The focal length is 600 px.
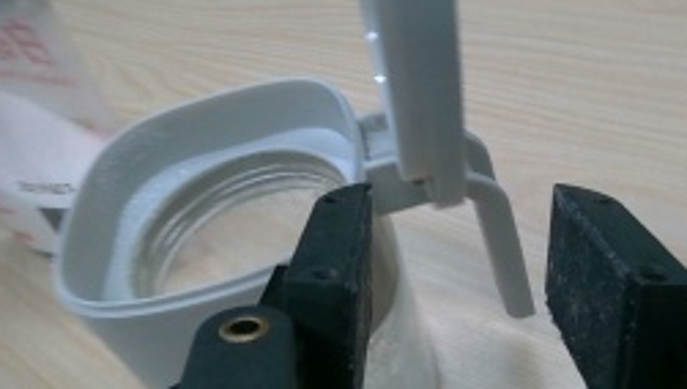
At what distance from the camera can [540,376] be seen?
196 millimetres

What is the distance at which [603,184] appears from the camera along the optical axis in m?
0.247

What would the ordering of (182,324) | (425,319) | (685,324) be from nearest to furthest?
(685,324), (182,324), (425,319)

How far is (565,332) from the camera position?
9.3 cm

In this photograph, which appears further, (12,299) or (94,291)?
(12,299)

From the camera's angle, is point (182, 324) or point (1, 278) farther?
point (1, 278)

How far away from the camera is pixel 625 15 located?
334 mm

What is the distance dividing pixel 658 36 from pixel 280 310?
1.033 ft

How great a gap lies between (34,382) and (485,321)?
18.5 cm

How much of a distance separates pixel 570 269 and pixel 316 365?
0.042m

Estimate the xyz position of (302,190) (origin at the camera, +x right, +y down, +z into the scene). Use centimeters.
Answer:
(-1.2, -0.1, 18.4)

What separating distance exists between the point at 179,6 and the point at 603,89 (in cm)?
35.6

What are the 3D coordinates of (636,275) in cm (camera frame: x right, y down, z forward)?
(3.6, 1.0, 7.0)

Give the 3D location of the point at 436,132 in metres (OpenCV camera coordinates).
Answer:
(0.017, -0.011, 0.103)

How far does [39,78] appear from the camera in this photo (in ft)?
0.737

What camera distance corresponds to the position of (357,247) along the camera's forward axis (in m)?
0.082

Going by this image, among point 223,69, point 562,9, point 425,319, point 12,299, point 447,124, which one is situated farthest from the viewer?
point 223,69

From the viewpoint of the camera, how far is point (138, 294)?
0.526 feet

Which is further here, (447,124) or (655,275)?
(447,124)

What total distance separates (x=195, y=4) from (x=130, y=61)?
8.4 centimetres

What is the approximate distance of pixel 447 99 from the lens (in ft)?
0.324

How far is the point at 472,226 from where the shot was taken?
0.251m

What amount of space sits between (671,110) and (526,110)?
0.069 m
